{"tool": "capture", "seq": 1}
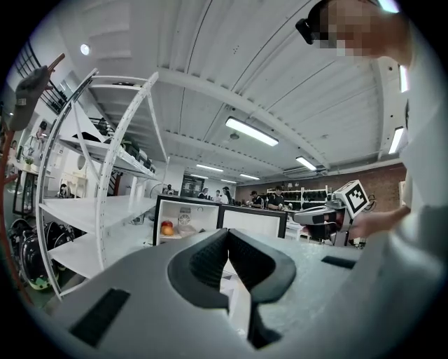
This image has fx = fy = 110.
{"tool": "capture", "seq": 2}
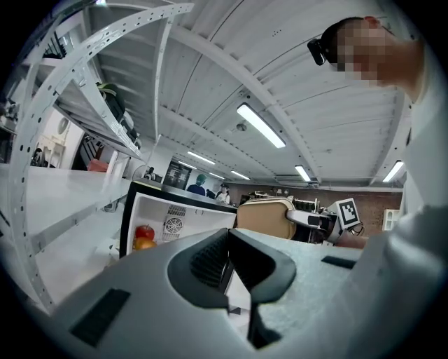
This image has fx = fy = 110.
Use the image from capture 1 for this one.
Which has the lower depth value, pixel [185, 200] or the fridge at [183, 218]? pixel [185, 200]
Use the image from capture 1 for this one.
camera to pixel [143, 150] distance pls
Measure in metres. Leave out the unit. 1.53
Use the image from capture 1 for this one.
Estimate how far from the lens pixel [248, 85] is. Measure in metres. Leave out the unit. 1.27
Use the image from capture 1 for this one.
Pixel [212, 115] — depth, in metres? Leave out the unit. 2.04
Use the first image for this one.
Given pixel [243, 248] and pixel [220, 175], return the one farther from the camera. pixel [220, 175]
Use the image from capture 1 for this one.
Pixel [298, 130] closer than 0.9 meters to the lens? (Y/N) N
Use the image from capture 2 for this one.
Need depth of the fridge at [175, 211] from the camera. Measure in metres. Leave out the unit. 0.49
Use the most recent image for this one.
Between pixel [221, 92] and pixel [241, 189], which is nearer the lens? pixel [221, 92]
